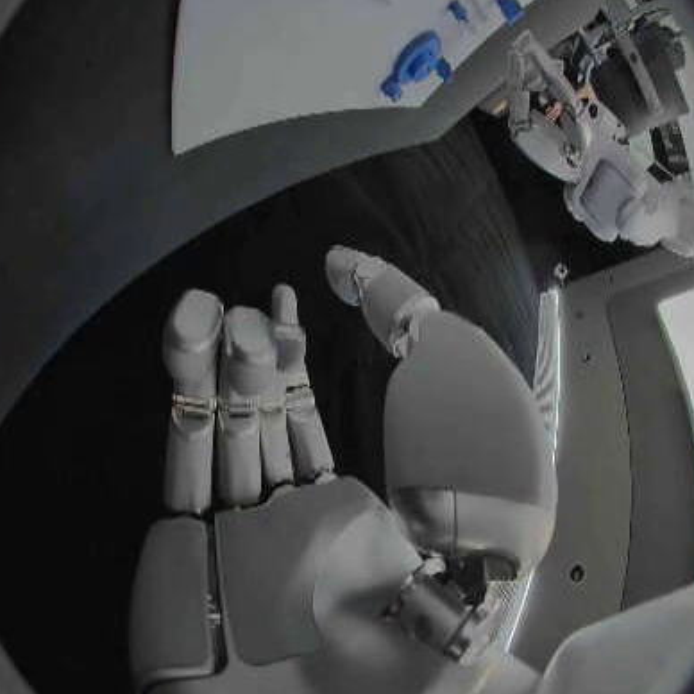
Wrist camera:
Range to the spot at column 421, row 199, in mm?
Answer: 1109 mm
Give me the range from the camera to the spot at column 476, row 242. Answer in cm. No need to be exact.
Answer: 146 cm
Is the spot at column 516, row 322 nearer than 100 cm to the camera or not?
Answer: No
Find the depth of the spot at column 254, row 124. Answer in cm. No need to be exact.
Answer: 15 cm
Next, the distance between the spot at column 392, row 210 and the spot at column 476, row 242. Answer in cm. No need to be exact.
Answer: 84 cm
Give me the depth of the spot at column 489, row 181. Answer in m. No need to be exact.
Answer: 1.73 m
